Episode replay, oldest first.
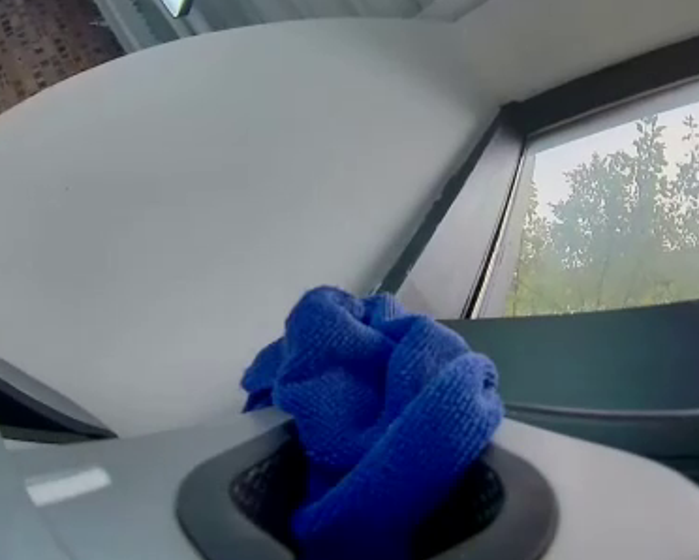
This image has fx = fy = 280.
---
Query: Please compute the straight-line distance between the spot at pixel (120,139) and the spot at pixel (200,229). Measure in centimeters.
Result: 7.9 cm
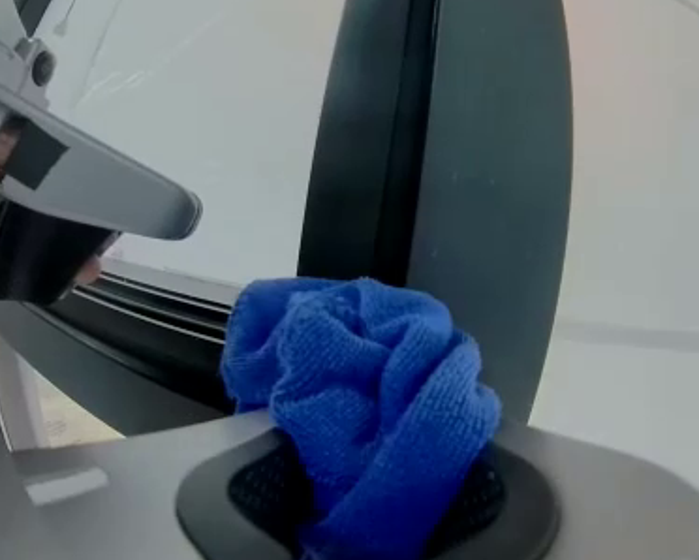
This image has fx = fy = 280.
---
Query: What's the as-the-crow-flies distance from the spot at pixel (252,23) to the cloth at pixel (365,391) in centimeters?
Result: 31.5 cm
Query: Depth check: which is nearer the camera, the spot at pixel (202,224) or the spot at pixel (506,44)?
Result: The spot at pixel (506,44)
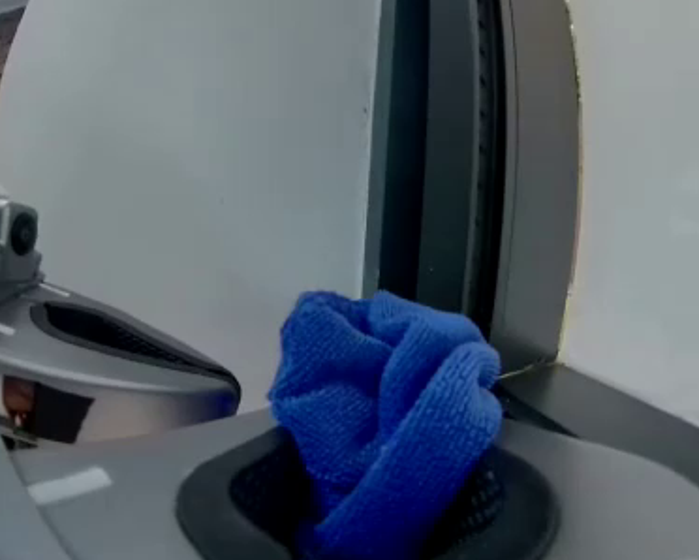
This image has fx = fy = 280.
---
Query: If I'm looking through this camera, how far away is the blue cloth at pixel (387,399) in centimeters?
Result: 7.3 cm
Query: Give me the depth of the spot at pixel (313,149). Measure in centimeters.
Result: 17.3 cm
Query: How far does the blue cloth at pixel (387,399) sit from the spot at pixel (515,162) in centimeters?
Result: 11.1 cm
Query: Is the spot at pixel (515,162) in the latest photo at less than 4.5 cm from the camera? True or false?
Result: False
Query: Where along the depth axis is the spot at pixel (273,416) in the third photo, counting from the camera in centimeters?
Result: 8.1 cm
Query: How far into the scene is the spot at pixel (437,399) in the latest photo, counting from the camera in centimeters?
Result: 6.4 cm
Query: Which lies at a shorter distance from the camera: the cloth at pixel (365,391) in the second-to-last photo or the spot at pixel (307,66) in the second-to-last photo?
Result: The cloth at pixel (365,391) in the second-to-last photo
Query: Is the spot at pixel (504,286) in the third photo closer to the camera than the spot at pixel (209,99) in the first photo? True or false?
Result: True
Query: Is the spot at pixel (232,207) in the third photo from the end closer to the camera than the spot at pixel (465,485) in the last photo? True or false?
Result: False
